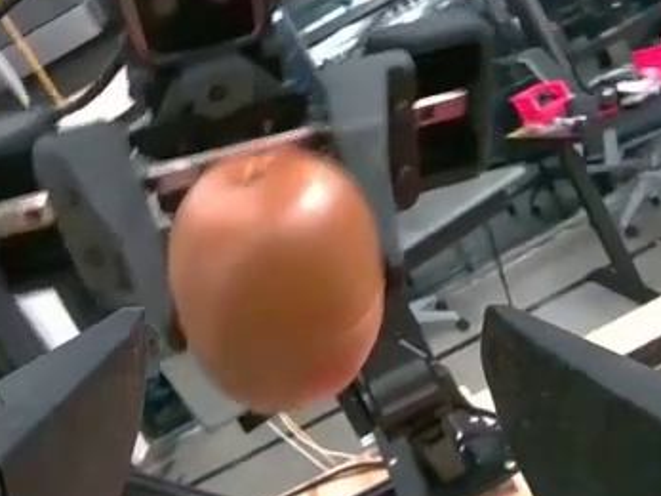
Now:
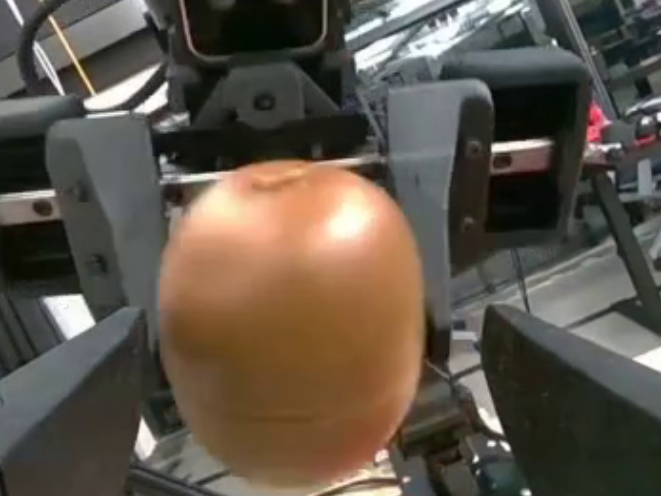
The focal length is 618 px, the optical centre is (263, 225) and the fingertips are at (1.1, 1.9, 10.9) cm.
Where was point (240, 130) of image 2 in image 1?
[200, 121]
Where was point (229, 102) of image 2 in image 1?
[186, 97]
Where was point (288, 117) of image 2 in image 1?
[240, 103]
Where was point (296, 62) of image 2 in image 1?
[241, 53]
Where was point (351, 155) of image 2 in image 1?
[296, 127]
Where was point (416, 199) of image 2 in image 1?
[360, 161]
